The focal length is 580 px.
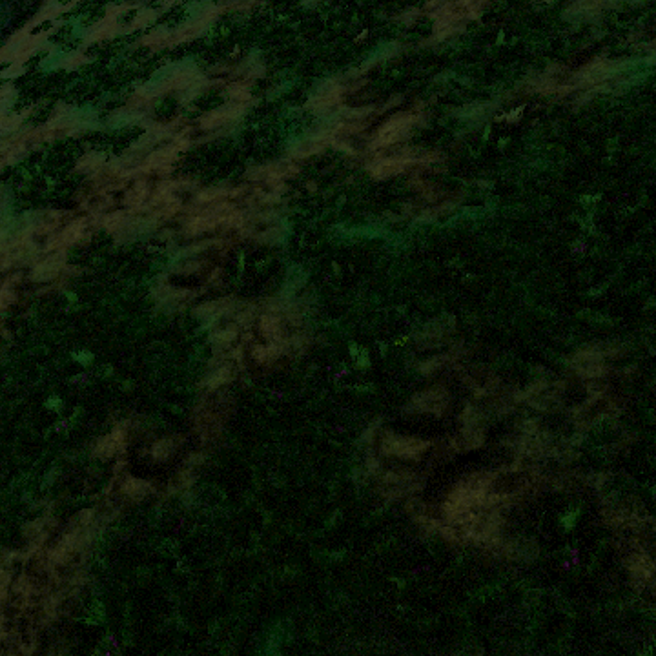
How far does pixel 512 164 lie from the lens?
7.74m

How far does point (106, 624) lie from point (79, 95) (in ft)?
41.5

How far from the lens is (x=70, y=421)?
7.24 m

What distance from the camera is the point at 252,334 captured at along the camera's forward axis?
7.30 m

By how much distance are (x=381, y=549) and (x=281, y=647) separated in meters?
1.16

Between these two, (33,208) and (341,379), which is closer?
(341,379)

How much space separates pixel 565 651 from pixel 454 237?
172 inches

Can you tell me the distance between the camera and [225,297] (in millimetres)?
7886

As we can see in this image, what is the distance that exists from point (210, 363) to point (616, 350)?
444cm

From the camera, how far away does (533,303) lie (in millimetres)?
6290

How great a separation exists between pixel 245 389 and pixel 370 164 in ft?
13.4

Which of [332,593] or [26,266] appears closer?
[332,593]

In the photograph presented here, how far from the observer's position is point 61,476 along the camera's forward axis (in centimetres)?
679

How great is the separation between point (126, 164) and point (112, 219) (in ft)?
5.39

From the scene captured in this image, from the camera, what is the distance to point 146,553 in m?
5.74

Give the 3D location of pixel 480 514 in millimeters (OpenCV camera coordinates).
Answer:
(1278, 1593, 5176)

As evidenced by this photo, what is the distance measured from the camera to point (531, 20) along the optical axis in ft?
31.2

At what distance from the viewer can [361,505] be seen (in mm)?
5481

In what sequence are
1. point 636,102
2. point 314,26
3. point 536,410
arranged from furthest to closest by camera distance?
point 314,26 > point 636,102 > point 536,410

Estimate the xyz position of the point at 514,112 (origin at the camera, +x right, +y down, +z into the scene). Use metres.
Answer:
(2.48, -2.92, 8.01)

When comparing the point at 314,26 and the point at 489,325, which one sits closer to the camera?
the point at 489,325

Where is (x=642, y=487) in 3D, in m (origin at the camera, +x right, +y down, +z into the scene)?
(2.47, 1.26, 4.91)

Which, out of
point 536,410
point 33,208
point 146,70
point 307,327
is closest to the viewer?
point 536,410
